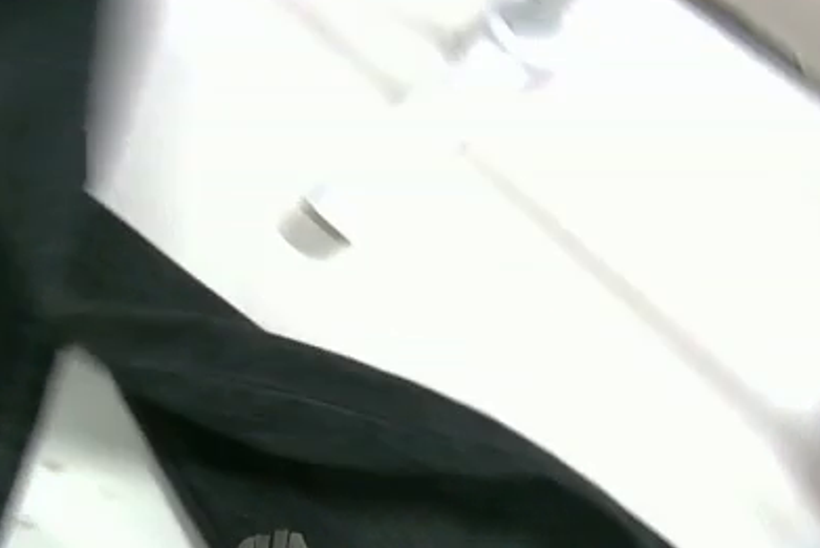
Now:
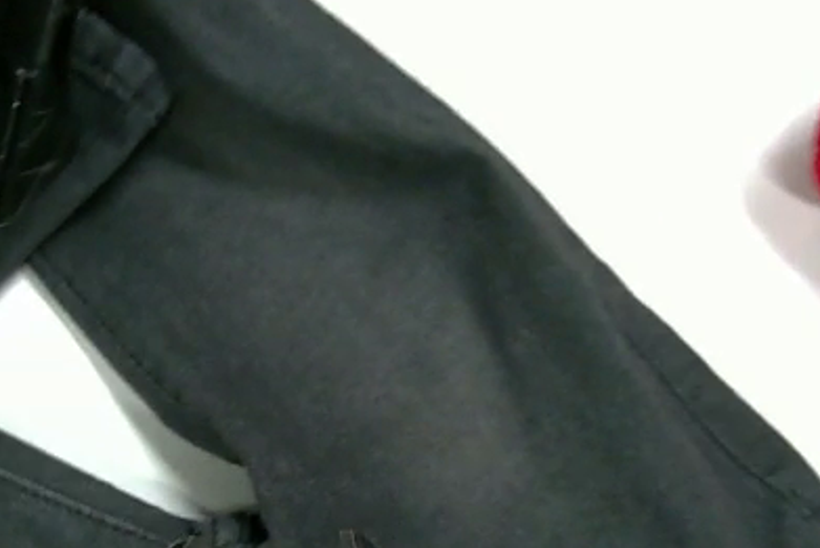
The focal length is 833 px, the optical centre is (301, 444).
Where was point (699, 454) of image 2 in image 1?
out of view
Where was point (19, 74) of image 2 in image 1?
moved
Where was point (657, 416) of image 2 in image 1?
out of view
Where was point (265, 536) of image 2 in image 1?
out of view
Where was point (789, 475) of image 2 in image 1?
out of view
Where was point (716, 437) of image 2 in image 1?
out of view
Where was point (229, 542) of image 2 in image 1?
out of view
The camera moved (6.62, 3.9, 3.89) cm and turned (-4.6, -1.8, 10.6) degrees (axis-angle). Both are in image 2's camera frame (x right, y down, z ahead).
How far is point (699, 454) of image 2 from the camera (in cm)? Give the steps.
In image 1: out of view, so can't triangulate
Depth ≈ 28.8 cm
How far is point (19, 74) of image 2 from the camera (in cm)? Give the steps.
In image 1: it moved, so can't triangulate
Depth ≈ 21.7 cm
